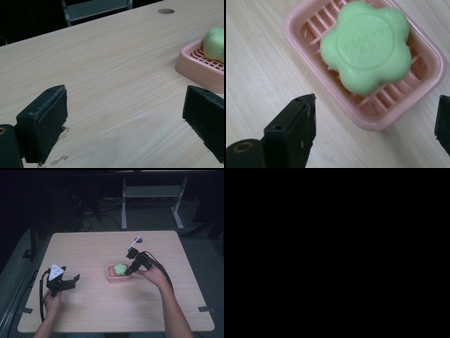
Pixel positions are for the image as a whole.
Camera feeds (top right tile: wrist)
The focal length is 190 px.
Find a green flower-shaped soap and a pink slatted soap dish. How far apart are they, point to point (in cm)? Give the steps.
Green flower-shaped soap: at (366, 47), depth ≈ 12.5 cm
Pink slatted soap dish: at (430, 62), depth ≈ 14.8 cm
Gap in the image plane ≈ 5.1 cm
Depth gap = 14.8 - 12.5 = 2.3 cm
Straight-line distance = sqrt(gap in the image plane^2 + depth gap^2) = sqrt(5.1^2 + 2.3^2) = 5.6 cm
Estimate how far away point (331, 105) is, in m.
0.176
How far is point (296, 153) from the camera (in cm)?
7.3
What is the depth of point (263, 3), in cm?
19.4
